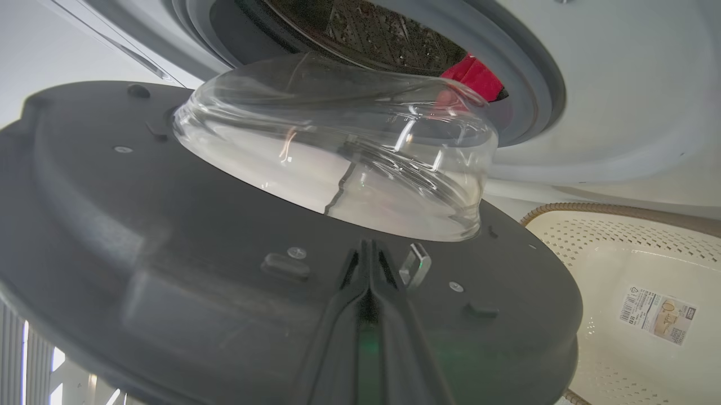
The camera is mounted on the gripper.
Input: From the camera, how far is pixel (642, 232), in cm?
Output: Around 33.7 centimeters.
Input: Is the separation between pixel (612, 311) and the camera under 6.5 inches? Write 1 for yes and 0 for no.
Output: 0
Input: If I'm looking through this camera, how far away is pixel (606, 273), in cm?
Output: That's 41.7 centimeters.
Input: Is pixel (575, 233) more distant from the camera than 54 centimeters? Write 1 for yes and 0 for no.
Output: 0
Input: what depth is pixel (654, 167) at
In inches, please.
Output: The depth is 8.5 inches.
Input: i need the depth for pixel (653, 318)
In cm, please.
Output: Roughly 36.0 centimeters.
